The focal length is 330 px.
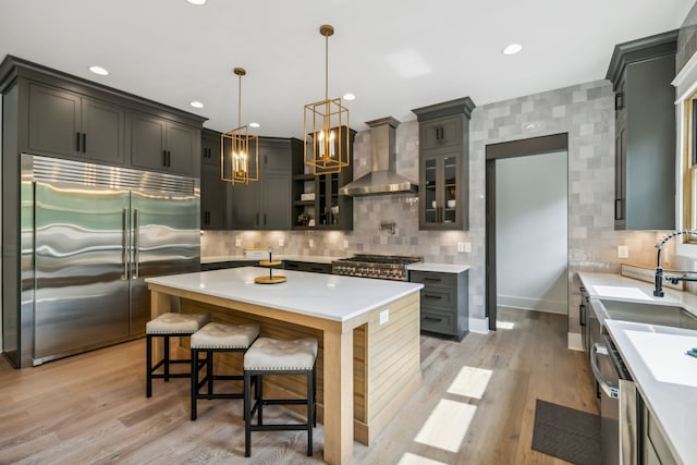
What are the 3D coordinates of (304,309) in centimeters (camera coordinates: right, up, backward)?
(-25, -43, -181)

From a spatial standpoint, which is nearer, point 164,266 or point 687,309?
point 687,309

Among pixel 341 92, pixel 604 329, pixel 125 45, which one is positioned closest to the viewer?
pixel 604 329

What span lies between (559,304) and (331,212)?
3.78 meters

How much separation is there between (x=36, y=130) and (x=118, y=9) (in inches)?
65.0

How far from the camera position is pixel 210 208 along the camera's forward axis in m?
5.12

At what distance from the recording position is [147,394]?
8.25ft

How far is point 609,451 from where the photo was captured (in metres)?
1.45

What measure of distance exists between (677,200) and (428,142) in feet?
8.07

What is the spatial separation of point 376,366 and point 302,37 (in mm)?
2559

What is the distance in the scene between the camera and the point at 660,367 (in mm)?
1107

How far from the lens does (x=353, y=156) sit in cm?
525

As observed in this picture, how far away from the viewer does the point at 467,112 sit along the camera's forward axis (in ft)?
13.3

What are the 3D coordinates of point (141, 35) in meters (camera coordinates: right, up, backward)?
(-1.66, 1.58, -2.61)

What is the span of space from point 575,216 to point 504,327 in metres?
1.70

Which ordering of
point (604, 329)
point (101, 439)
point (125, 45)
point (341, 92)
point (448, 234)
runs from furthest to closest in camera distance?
point (448, 234)
point (341, 92)
point (125, 45)
point (101, 439)
point (604, 329)

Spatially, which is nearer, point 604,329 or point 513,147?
point 604,329

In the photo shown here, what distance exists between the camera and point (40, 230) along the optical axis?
3.08 meters

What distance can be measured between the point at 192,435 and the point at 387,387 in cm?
129

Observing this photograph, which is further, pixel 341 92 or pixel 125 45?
pixel 341 92

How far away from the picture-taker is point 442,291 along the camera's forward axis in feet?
12.5

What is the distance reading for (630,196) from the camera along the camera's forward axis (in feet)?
9.02

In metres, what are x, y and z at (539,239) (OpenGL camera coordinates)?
(3.00, -0.10, -5.12)
